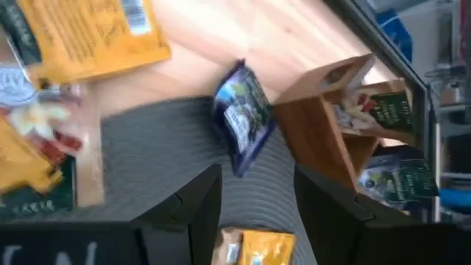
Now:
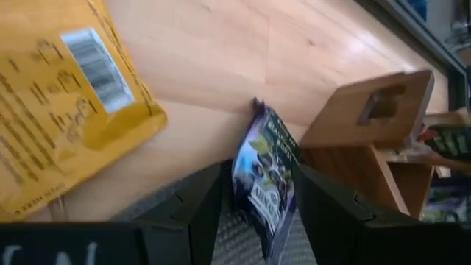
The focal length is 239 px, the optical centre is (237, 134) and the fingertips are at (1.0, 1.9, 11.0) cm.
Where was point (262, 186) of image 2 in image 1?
[235, 111]
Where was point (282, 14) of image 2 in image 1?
[268, 3]
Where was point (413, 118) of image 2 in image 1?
[352, 77]
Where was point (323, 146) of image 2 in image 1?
[288, 102]
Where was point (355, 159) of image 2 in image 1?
[310, 111]
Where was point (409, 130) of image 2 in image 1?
[347, 85]
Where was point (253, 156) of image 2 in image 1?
[232, 93]
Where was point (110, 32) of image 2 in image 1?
out of view
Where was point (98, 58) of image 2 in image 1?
out of view
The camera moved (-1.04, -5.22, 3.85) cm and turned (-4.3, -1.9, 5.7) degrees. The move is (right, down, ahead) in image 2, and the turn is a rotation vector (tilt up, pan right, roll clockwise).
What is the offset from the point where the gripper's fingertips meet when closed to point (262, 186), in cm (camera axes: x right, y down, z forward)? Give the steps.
In image 1: (235, 111)
Lens distortion: small
Corrected for the turn = (235, 111) rotated by (4.3, 1.9, -5.7) degrees = (240, 93)
Disparity in y = 93 - 186 = -93 px
Pixels from centre = 93 - 134 = -41 px
Depth = (focal length * move down - pixels from centre * move ahead) / disparity = (239 * (-5.22) - (-41) * 3.85) / (-93) = (-1247.58 - (-157.85)) / (-93) = -1089.73 / (-93) = 11.7 cm
Right of the camera = (x - centre x) * depth / focal length = (262 - 237) * 11.7 / 239 = 1.2 cm
Down from the camera = (y - centre y) * depth / focal length = (186 - 134) * 11.7 / 239 = 2.5 cm
Offset = (right, down, depth) - fingertips = (1.2, 2.5, 11.7) - (1.0, 1.9, 11.0) = (0.2, 0.6, 0.7) cm
Between the fingers? yes
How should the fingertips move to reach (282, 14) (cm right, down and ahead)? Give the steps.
In image 1: (268, 3)
Lens distortion: small
Corrected for the turn = (268, 3) rotated by (4.3, 1.9, -5.7) degrees = (263, -25)
Disparity in y = -25 - 14 = -39 px
Pixels from centre = -25 - 134 = -159 px
Depth = (focal length * move down - pixels from centre * move ahead) / disparity = (239 * (-5.22) - (-159) * 3.85) / (-39) = (-1247.58 - (-612.15)) / (-39) = -635.43 / (-39) = 16.3 cm
Right of the camera = (x - centre x) * depth / focal length = (282 - 237) * 16.3 / 239 = 3.1 cm
Down from the camera = (y - centre y) * depth / focal length = (14 - 134) * 16.3 / 239 = -8.2 cm
Offset = (right, down, depth) - fingertips = (3.1, -8.2, 16.3) - (1.0, 1.9, 11.0) = (2.1, -10.1, 5.3) cm
Between the fingers? no
